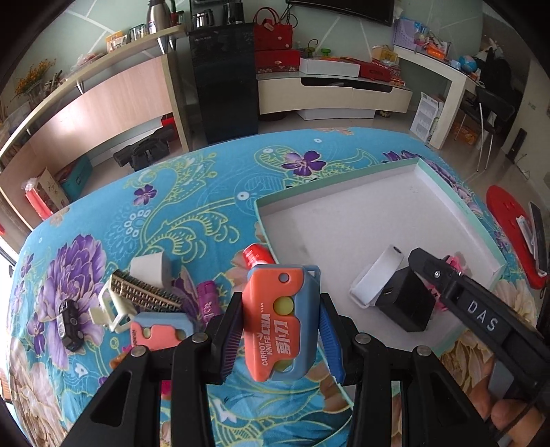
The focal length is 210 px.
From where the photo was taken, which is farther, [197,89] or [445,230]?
[197,89]

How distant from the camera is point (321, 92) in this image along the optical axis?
3.474ft

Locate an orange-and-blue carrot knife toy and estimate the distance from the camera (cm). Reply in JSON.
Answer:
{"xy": [280, 320], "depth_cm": 9.8}

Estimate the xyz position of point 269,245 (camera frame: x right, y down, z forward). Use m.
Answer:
(-0.009, 0.003, 0.194)

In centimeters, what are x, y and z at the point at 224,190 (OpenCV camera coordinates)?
(-7.2, -7.0, 26.9)

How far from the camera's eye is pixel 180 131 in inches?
29.78

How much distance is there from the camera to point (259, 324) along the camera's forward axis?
3.83 inches

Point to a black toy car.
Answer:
(70, 325)

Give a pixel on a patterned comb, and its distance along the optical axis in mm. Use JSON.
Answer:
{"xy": [144, 295], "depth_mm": 166}

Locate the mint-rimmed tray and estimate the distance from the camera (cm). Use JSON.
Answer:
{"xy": [457, 206], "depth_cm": 23.9}

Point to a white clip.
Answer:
(113, 309)

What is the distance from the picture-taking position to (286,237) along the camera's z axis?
23.2 cm

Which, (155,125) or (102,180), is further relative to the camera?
(155,125)

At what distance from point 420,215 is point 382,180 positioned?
78mm

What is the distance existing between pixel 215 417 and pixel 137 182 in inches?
13.54

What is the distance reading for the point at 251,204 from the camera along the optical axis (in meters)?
0.259

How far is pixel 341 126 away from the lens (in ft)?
4.165

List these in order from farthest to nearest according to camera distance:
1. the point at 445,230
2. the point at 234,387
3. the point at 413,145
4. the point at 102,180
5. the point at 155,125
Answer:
1. the point at 155,125
2. the point at 102,180
3. the point at 413,145
4. the point at 445,230
5. the point at 234,387

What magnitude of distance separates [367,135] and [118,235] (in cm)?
46.5

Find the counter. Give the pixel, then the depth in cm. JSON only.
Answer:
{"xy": [192, 202], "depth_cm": 25.8}

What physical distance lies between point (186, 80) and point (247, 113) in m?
0.497

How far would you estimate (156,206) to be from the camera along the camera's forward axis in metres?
0.255

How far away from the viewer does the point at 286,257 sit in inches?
8.57
